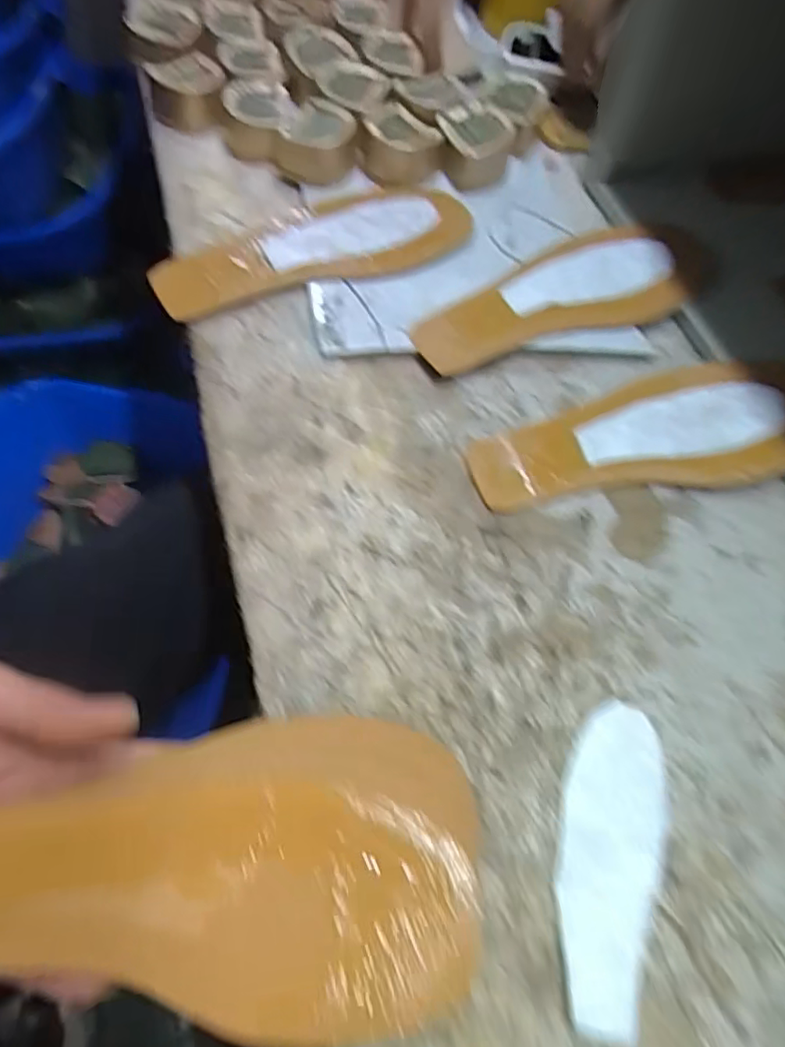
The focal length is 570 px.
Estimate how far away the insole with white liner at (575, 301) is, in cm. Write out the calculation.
Opposite edges: (411, 335), (708, 254)
Physical span ~ 19.7 cm
Span in pixels = sqrt((708 - 411)**2 + (335 - 254)**2) = 308 px
Distance = focal length * physical span / span in pixels = 570 * 19.7 / 308 = 36.5 cm
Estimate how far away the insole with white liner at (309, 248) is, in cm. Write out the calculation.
Opposite edges: (152, 289), (468, 212)
Physical span ~ 21.4 cm
Span in pixels = sqrt((468 - 152)**2 + (289 - 212)**2) = 325 px
Distance = focal length * physical span / span in pixels = 570 * 21.4 / 325 = 37.5 cm
